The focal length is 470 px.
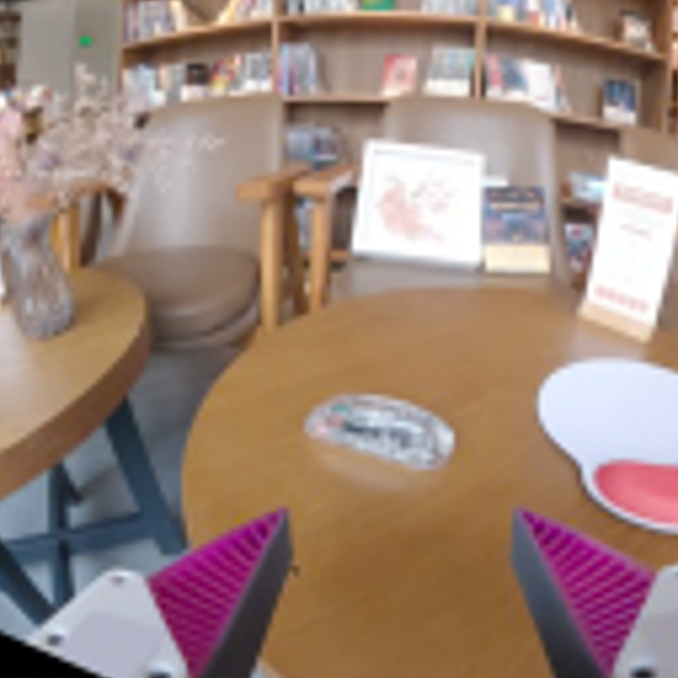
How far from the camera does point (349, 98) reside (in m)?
1.843

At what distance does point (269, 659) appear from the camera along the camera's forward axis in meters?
0.204

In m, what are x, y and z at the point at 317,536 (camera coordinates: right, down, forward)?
(-0.017, 0.127, 0.285)

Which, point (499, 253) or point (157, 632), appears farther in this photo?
point (499, 253)

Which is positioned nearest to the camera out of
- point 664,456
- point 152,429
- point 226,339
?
point 664,456

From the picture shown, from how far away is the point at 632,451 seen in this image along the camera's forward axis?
332mm

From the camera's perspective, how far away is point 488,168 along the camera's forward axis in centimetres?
108.1

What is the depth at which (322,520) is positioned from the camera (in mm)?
297

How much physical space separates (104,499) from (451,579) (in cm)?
98.9

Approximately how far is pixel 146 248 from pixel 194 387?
45.3cm

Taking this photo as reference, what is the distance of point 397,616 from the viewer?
0.229m

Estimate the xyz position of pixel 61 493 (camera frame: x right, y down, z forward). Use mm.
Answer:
(-613, 325, 833)

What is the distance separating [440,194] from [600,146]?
1.492 metres

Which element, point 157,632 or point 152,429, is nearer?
point 157,632

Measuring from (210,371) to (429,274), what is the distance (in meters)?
0.846

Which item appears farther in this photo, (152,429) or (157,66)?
(157,66)

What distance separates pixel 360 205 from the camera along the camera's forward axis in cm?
106.6

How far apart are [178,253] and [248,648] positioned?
115.3 centimetres

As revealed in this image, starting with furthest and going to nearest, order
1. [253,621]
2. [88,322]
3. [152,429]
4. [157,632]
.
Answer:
[152,429] → [88,322] → [253,621] → [157,632]

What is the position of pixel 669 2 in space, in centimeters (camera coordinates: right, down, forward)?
(138.4, -152.6, 123.1)

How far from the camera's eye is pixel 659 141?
3.193ft

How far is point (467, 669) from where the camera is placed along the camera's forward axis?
0.192 m

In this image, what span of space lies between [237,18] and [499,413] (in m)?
2.119
